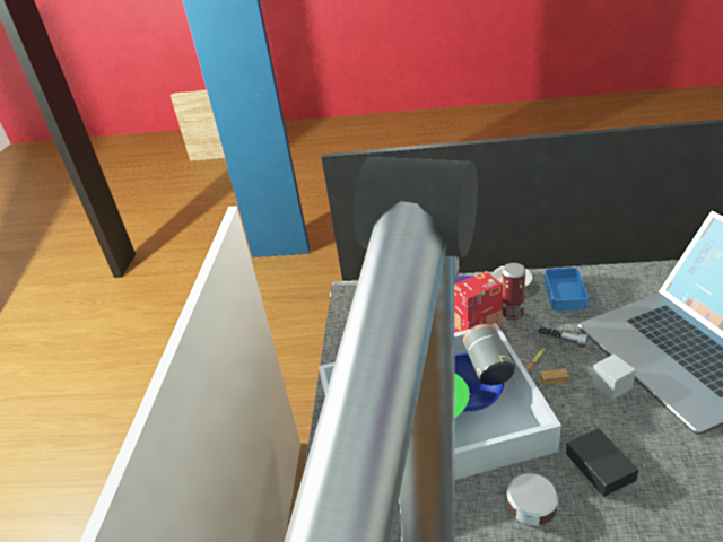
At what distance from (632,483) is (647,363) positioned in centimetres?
30.3

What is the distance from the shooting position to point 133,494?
3.155 ft

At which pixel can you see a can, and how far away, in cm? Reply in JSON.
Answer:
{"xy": [488, 355], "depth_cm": 122.2}

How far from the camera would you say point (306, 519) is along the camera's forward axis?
42.4cm

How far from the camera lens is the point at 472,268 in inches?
74.53

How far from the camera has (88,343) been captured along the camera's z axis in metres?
2.694

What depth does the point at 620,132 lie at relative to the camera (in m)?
1.615

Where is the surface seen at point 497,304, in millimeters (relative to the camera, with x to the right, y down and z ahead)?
(300, 73, 1364)

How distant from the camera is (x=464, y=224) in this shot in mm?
607

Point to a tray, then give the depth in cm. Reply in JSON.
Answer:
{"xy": [566, 289], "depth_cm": 153.9}

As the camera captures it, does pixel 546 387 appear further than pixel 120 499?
Yes

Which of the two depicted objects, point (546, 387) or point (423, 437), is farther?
point (546, 387)

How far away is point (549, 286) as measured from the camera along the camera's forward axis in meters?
1.511

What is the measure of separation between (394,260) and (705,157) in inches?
56.57

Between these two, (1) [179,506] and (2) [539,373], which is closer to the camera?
(1) [179,506]

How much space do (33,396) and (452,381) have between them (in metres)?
2.272

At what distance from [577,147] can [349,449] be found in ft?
4.625

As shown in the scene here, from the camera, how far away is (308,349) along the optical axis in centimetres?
249.6

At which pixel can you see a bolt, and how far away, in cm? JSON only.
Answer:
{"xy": [564, 335], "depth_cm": 138.2}

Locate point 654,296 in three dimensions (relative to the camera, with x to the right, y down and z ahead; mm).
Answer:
(694, 60, 1467)
